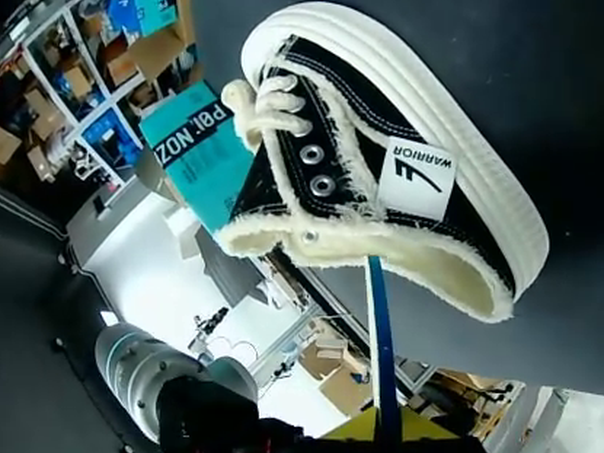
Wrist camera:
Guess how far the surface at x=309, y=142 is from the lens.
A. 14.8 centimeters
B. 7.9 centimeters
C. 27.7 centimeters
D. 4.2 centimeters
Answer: A
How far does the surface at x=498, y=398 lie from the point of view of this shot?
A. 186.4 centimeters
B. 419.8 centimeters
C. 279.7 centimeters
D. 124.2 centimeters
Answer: A
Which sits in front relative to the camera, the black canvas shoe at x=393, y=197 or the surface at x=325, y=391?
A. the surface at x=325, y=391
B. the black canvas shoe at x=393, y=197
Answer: B
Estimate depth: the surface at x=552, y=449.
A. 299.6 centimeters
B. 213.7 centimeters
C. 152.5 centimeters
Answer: C
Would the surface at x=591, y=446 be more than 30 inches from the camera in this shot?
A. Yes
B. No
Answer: A
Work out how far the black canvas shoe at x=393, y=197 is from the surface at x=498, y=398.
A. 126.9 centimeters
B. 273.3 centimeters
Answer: B
